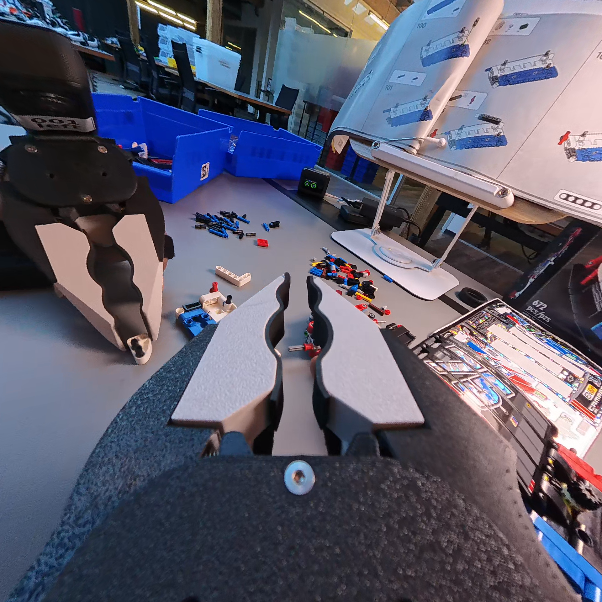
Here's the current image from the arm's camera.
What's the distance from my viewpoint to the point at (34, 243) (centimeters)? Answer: 17.0 centimeters.
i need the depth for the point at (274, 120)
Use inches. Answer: 140.1 inches.
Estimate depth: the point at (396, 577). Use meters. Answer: 0.038 meters.
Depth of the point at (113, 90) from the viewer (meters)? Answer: 3.796 meters.
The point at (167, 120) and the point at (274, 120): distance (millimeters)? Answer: 3661 millimeters.
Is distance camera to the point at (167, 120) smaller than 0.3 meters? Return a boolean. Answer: False
